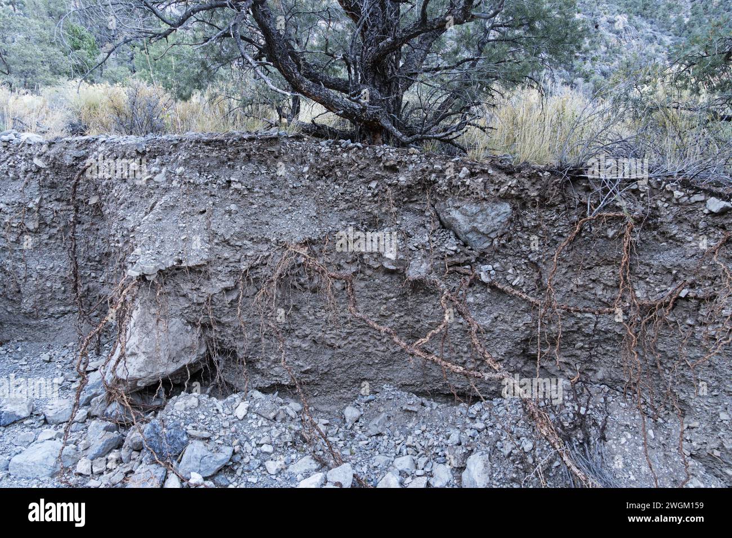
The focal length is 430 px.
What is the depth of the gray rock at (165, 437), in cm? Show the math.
Edges: (142, 439), (188, 439)
Physical span ≈ 30.1 cm
Span in pixels = 188 - 142 = 46 px
Depth = focal length × physical span / span in pixels = 430 × 30.1 / 46 = 281.4 cm
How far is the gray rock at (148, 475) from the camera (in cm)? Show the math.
Edges: (129, 478), (165, 478)
Physical span ≈ 23.0 cm
Span in pixels = 165 - 129 = 36 px
Depth = focal length × physical span / span in pixels = 430 × 23.0 / 36 = 274.7 cm
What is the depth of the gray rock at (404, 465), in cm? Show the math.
Edges: (392, 465), (415, 465)
Physical span ≈ 16.7 cm
Span in pixels = 415 - 392 = 23 px
Depth = focal length × physical span / span in pixels = 430 × 16.7 / 23 = 312.2 cm
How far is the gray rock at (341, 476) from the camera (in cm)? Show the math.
Edges: (326, 475), (353, 475)
Physical span ≈ 18.0 cm
Span in pixels = 353 - 326 = 27 px
Depth = focal length × physical span / span in pixels = 430 × 18.0 / 27 = 286.7 cm
